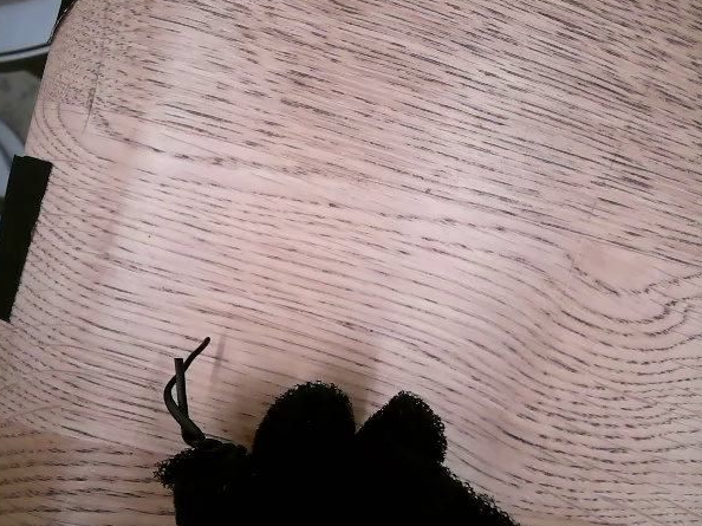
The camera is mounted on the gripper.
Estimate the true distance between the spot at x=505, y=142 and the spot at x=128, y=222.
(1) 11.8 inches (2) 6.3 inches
2

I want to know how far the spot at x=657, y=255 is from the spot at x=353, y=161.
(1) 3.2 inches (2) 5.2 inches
2

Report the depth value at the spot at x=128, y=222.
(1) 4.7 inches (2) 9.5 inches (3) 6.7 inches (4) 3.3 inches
3

